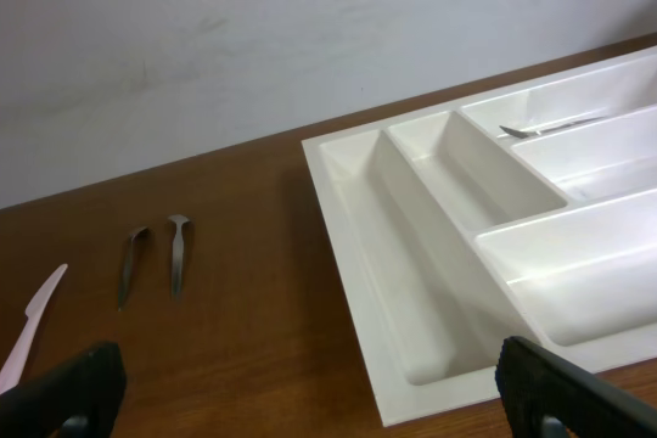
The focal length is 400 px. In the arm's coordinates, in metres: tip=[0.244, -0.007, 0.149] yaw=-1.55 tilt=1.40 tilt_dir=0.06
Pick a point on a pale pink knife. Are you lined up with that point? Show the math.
Pale pink knife: pixel (9, 377)
Where the gripper would land, going straight down: below the image
Offset right in the image ≈ -0.298 m
Offset up in the image ≈ 0.130 m
Image right, in the arm's axes = (cos(yaw), sin(yaw)) = (cos(-1.55), sin(-1.55)) = (0.021, -1.000)
Image up, in the arm's axes = (-sin(yaw), cos(yaw)) = (1.000, 0.021)
Move = offset right × image right + offset up × image up = -0.298 × (0.021, -1.000) + 0.130 × (1.000, 0.021) = (0.124, 0.301) m
New position = tip + move = (0.244, -0.007) + (0.124, 0.301) = (0.368, 0.294) m
Distance to move = √(0.124² + 0.301²) = 0.326 m
Lined up (within 0.02 m)? 0.326 ≥ 0.02, so no
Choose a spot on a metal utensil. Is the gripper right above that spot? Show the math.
Metal utensil: pixel (175, 218)
Where the gripper would land, going straight down: below the image
Offset right in the image ≈ -0.206 m
Offset up in the image ≈ 0.328 m
Image right, in the arm's axes = (cos(yaw), sin(yaw)) = (cos(-1.55), sin(-1.55)) = (0.021, -1.000)
Image up, in the arm's axes = (-sin(yaw), cos(yaw)) = (1.000, 0.021)
Move = offset right × image right + offset up × image up = -0.206 × (0.021, -1.000) + 0.328 × (1.000, 0.021) = (0.324, 0.213) m
New position = tip + move = (0.244, -0.007) + (0.324, 0.213) = (0.568, 0.206) m
Distance to move = √(0.324² + 0.213²) = 0.388 m
Lined up (within 0.02 m)? 0.388 ≥ 0.02, so no
